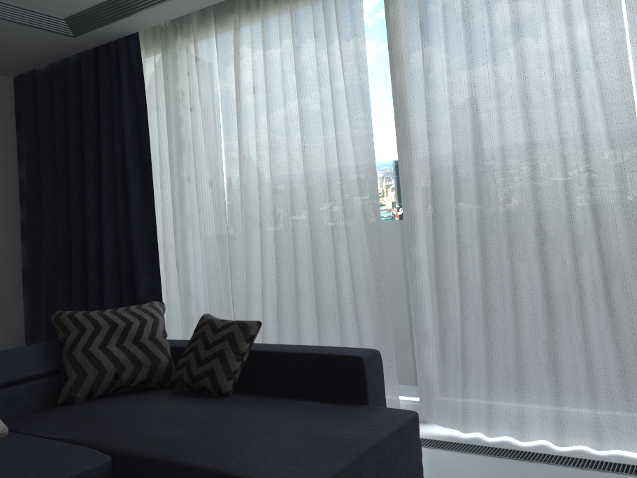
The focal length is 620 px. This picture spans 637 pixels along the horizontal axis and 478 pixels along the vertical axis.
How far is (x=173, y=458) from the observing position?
2234 mm

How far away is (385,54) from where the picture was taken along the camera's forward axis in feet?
11.3

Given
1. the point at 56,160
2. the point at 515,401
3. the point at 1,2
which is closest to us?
the point at 515,401

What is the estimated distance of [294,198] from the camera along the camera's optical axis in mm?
3684

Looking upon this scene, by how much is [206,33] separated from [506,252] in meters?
2.41

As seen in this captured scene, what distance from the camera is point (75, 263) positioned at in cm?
468

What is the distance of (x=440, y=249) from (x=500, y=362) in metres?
0.60

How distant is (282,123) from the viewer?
3.75 meters

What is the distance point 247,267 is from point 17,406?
146 centimetres

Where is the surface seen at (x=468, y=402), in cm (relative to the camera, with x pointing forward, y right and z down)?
(312, 74, 79)

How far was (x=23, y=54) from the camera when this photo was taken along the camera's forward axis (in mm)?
4512

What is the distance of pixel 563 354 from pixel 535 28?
1.52 metres

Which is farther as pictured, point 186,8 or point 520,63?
point 186,8

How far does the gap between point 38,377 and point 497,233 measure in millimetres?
2346

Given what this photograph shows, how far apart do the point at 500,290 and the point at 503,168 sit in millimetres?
589

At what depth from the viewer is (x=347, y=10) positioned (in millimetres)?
3445

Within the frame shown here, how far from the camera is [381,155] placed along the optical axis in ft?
11.4

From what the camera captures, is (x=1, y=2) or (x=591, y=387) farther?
(x=1, y=2)

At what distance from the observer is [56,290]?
4.91m

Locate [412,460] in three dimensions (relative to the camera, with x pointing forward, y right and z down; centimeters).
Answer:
(248, 36, 85)

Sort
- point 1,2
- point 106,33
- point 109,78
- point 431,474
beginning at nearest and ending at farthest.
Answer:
1. point 431,474
2. point 1,2
3. point 106,33
4. point 109,78

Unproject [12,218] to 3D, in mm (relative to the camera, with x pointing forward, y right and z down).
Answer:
(5067, -2525, -167)

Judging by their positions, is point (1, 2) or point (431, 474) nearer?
point (431, 474)
